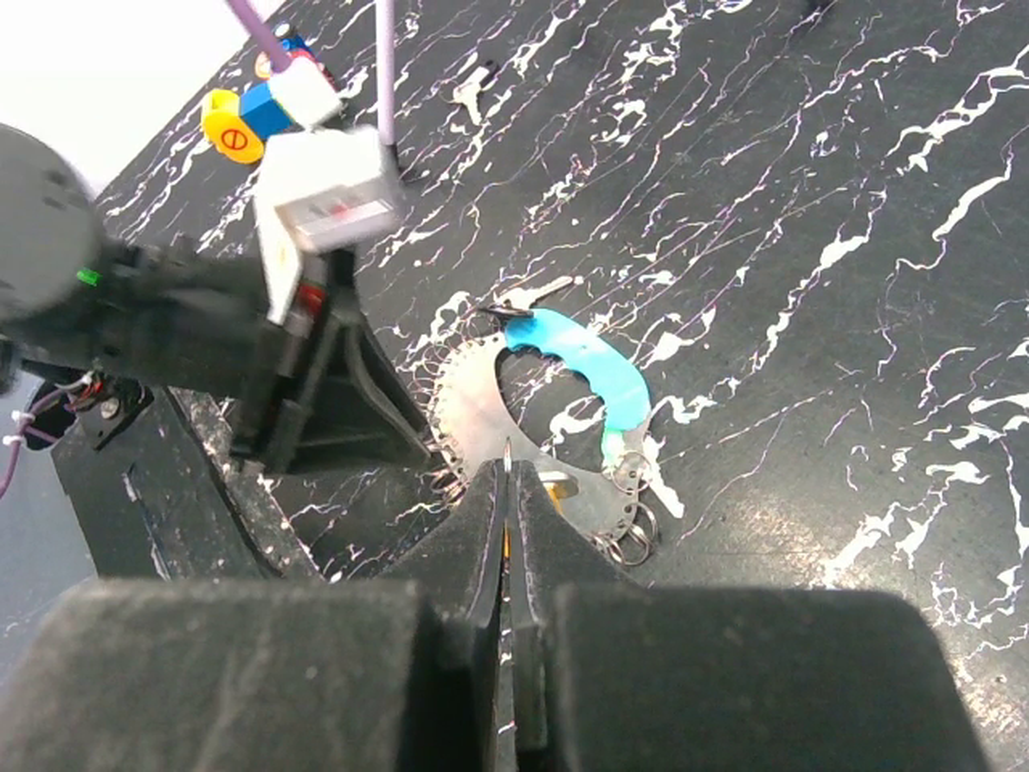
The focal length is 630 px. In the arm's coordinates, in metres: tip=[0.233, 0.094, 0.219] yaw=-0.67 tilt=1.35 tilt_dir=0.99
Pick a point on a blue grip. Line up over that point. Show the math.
Blue grip: at (616, 381)
Spot straight below the gripper: (667, 600)
Error right in the image: about -0.014 m
Error up in the image: about 0.123 m
Image right, in the arm's axes = (cos(yaw), sin(yaw)) = (cos(-0.67), sin(-0.67)) = (0.784, -0.621)
Image up, in the arm's axes = (-sin(yaw), cos(yaw)) = (0.621, 0.784)
Move = error right * image right + error up * image up = -0.014 * (0.784, -0.621) + 0.123 * (0.621, 0.784) = (0.065, 0.105) m
Target = tip + move = (0.233, 0.094) + (0.065, 0.105) = (0.298, 0.199) m
Length of the move = sqrt(0.065^2 + 0.105^2) = 0.123 m
Lined up already (within 0.02 m)? 0.123 >= 0.02, so no
